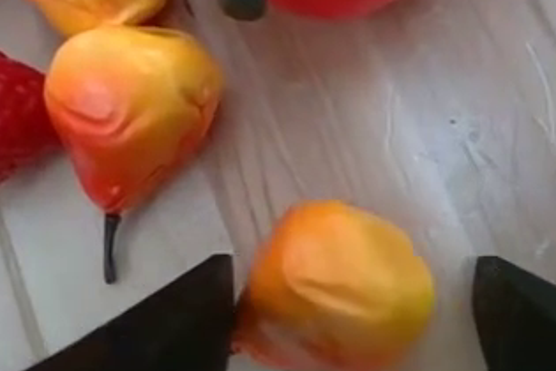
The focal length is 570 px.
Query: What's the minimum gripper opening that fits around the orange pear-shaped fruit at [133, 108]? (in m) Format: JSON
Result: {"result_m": 0.031}
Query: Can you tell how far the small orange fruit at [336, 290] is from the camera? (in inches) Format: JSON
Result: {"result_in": 3.5}
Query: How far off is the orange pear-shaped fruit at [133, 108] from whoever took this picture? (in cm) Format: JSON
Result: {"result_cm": 9.5}
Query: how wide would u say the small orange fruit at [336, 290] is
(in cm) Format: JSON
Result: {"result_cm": 3.0}
